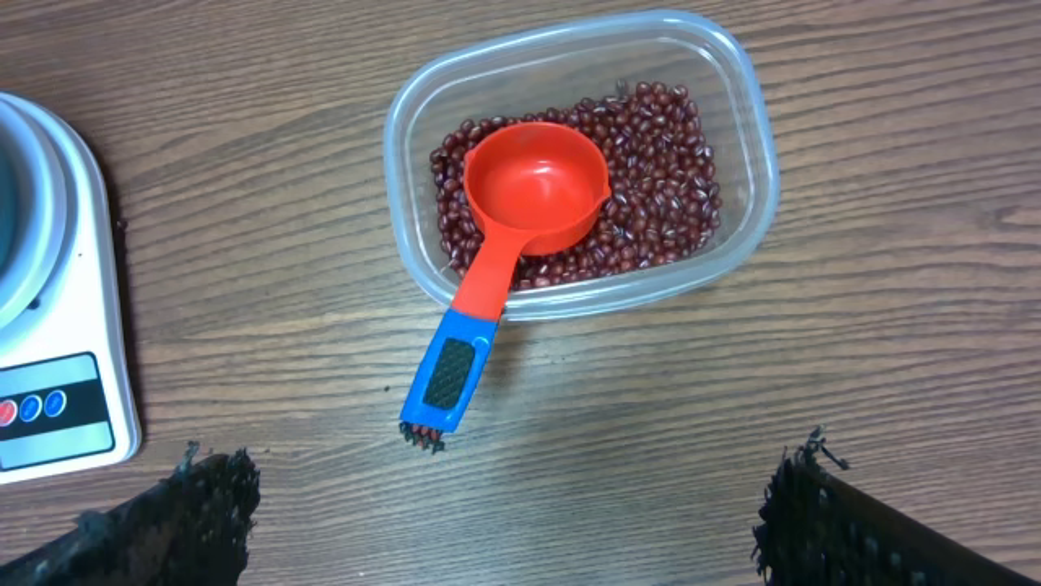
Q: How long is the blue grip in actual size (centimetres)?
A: 4.3 cm
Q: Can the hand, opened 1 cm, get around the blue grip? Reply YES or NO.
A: NO
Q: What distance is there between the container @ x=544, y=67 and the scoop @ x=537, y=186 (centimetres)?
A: 5.5 cm
